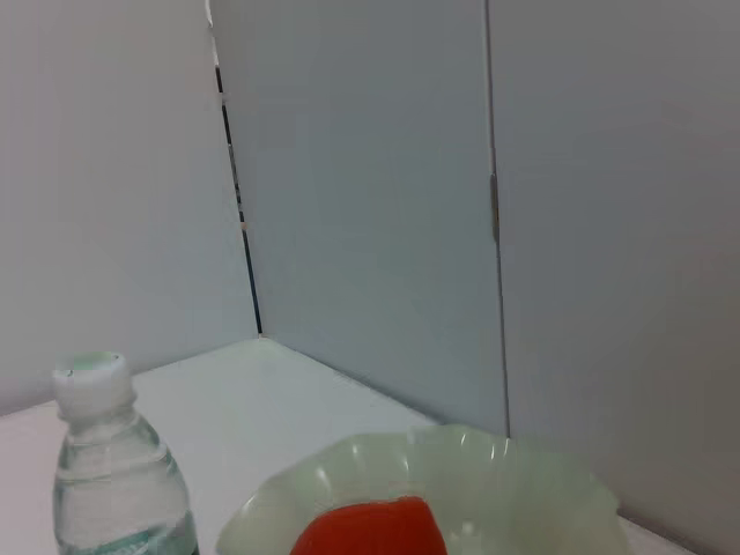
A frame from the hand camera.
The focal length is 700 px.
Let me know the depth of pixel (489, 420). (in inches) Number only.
22.0
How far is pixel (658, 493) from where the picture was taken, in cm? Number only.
44.0
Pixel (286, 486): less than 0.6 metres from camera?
Yep.
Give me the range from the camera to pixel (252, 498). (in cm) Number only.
41.4
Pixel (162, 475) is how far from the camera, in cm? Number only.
31.9
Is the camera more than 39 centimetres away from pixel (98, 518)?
Nope.
